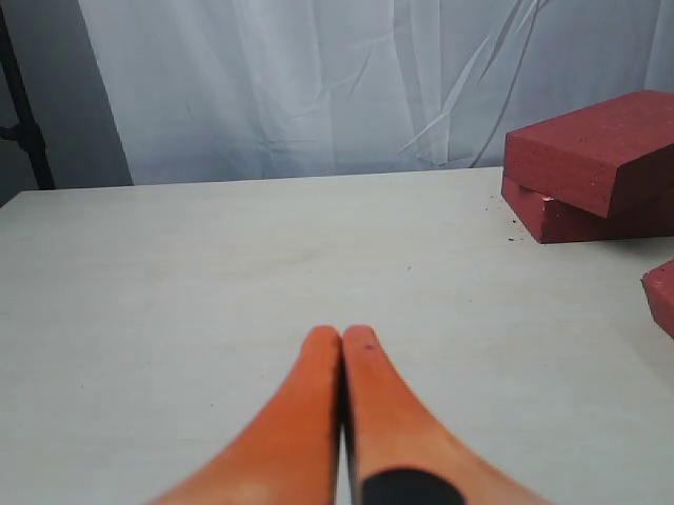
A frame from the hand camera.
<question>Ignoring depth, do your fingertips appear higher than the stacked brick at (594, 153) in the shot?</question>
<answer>No.</answer>
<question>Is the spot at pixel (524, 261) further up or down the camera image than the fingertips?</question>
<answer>Up.</answer>
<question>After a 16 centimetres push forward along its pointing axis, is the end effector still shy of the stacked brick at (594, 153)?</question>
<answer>Yes.</answer>
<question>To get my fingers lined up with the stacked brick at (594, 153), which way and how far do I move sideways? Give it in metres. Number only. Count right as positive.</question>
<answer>+0.228</answer>
